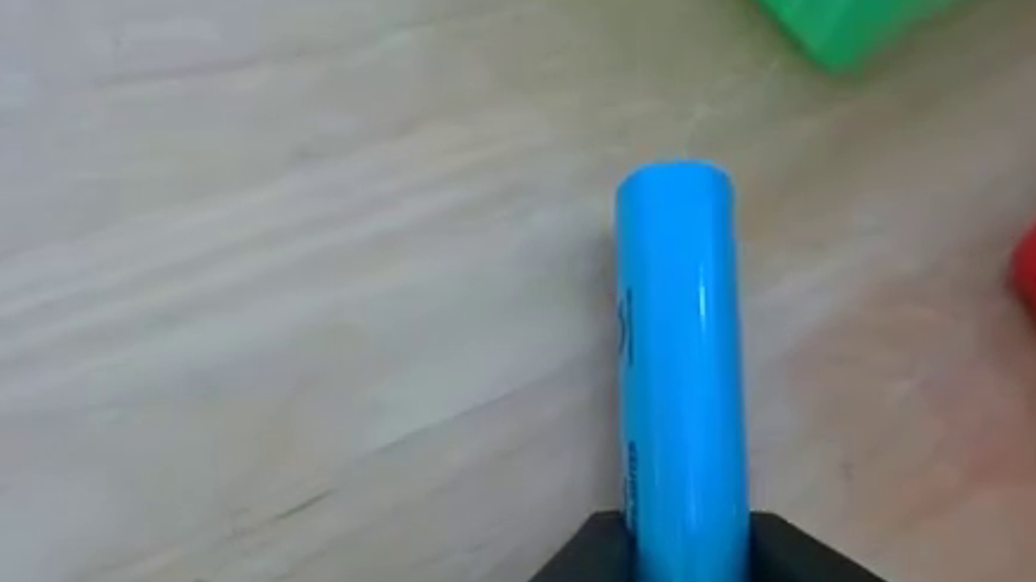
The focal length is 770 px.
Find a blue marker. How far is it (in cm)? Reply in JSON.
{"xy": [675, 401], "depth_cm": 9.4}
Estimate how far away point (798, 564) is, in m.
0.09
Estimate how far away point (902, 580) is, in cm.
11.4
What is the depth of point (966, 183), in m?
0.13
